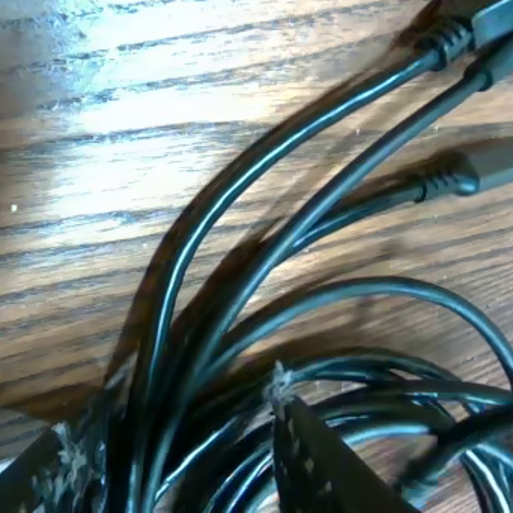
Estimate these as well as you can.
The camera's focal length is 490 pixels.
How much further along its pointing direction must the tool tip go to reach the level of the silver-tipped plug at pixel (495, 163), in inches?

1.6 inches.

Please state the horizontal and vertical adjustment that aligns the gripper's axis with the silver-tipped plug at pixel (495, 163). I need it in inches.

Right: 2.8 inches, up: 1.5 inches.

